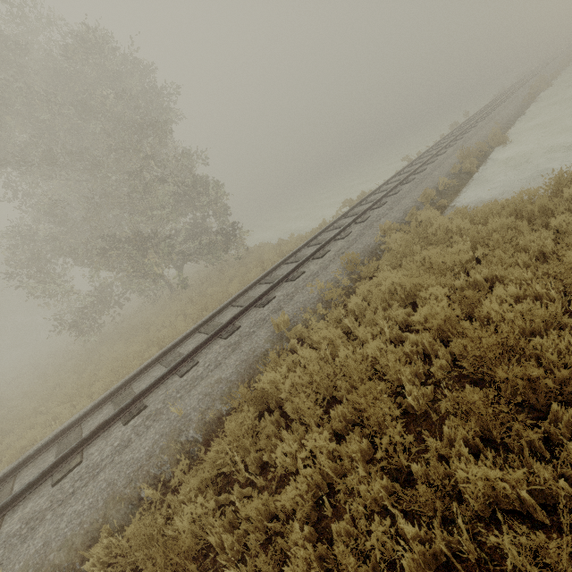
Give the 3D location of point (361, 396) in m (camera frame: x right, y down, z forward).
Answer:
(1.04, 1.52, 3.95)

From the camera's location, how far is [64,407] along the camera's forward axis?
9805 mm

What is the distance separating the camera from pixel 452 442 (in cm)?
317

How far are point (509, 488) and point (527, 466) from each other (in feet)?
1.28

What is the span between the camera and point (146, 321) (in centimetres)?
1617

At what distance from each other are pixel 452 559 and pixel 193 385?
5.27m

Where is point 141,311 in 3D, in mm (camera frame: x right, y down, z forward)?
(-9707, 1713, 19234)

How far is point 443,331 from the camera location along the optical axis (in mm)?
4652

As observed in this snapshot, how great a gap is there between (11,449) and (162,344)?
201 inches

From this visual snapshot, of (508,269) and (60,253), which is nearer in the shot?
(508,269)

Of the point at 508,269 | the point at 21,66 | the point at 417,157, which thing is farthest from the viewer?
the point at 417,157

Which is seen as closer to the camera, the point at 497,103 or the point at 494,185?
the point at 494,185

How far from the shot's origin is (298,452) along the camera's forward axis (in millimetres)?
3840

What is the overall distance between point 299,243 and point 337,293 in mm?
8317

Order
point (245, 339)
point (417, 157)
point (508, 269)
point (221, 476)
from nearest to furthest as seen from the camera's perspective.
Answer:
point (221, 476)
point (508, 269)
point (245, 339)
point (417, 157)

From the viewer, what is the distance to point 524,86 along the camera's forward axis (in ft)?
82.3

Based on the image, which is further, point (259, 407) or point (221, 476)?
point (259, 407)

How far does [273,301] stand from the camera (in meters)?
8.19

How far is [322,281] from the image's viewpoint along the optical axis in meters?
8.14

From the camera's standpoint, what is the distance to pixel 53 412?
1025cm

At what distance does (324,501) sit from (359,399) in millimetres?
1248

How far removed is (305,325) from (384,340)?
2.16 m

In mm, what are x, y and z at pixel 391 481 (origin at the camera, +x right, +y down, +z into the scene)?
(1196, 2223, 3256)
